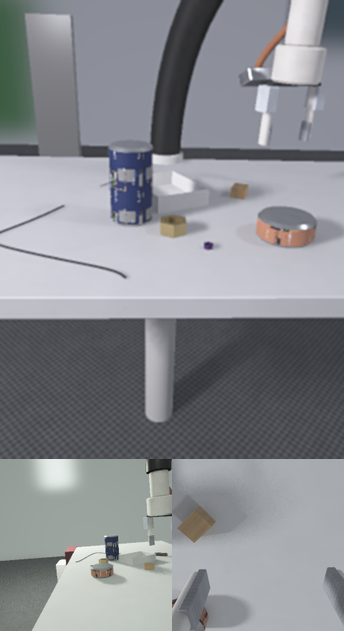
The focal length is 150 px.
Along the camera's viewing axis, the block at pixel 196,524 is 0.183 m out.
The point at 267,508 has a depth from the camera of 0.196 m.
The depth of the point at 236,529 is 0.208 m.
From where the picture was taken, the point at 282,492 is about 0.187 m away.
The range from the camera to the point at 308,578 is 0.250 m.
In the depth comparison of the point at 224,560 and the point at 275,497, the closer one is the point at 275,497.
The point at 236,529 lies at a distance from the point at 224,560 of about 0.055 m.
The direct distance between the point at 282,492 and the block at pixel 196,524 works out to 0.113 m.
